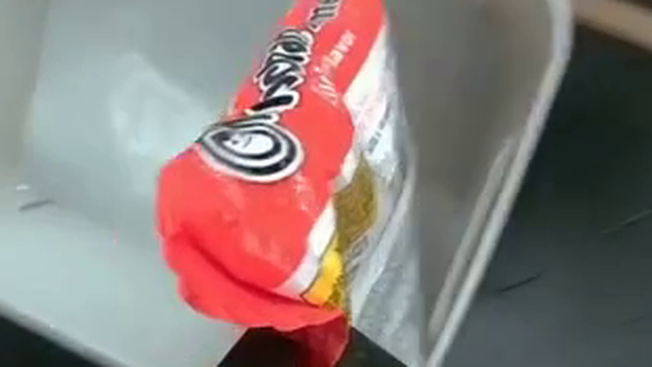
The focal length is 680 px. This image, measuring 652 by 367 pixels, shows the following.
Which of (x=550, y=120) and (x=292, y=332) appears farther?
(x=550, y=120)

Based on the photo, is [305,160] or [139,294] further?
[139,294]

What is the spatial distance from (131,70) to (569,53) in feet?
0.509

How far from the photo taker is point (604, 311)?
9.18 inches

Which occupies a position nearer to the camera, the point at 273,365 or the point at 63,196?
the point at 273,365

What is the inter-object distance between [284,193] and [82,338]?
138 mm

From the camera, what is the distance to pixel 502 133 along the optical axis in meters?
0.228

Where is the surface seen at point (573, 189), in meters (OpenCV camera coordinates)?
(0.079, 0.002, 0.232)

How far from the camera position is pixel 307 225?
0.086 meters

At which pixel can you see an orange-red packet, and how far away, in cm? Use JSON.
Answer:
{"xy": [298, 173], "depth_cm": 8.9}

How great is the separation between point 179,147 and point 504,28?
12.2cm

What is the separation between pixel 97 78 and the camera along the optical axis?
265 mm

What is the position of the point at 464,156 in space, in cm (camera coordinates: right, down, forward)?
(4.5, -0.9, 23.6)

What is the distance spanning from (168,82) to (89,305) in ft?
0.298

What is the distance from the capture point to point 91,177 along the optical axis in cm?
27.1

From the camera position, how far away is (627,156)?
22.7cm

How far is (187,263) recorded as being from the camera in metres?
0.085

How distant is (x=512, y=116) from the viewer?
0.739 feet
